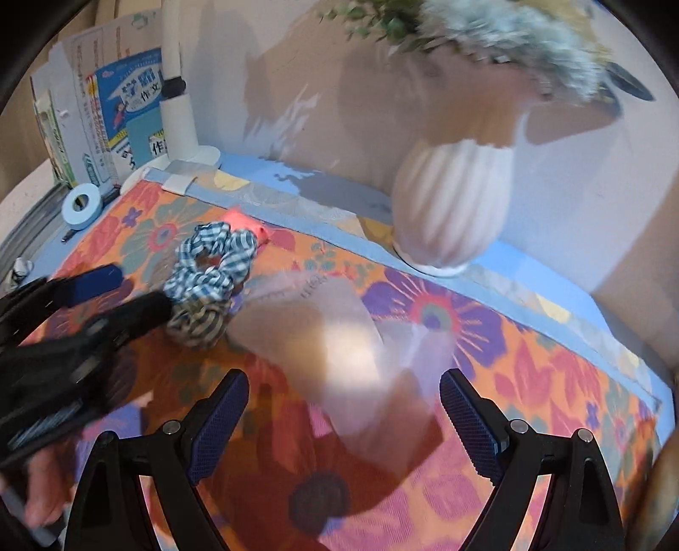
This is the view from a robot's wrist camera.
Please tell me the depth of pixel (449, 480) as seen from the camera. It's roughly 111mm from the lens.
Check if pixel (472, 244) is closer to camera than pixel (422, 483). no
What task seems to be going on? The gripper seems to be handling the small fabric items on the table, perhaps to put them in the sheer bag.
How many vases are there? There is one vase.
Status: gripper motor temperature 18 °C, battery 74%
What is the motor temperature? 18 °C
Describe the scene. A black gripper reaches over a table covered with a bright orange floral cloth edged in light blue. On the cloth are a sheer whitish bag or piece of fabric and some bunched checked fabric items. A ribbed vase of flowers stands at the back, with books and the base of a white lamp or stand to the left.
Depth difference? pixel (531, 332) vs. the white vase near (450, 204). Roughly 27mm.
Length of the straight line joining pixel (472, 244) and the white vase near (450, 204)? I get 36mm.
